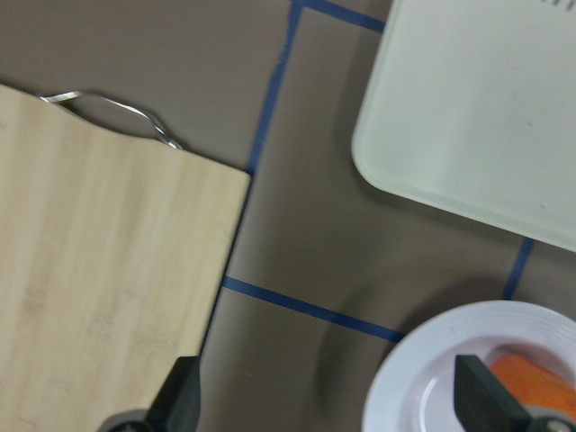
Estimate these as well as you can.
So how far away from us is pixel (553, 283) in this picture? It's about 14.2 inches away.
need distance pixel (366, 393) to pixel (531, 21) My estimate is 13.5 inches.
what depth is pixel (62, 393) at It's about 14.3 inches away.
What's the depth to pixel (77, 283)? 13.9 inches or so.
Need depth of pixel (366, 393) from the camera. It's roughly 14.6 inches from the lens.
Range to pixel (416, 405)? Around 14.0 inches.
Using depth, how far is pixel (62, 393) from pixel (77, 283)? Around 4.0 inches.
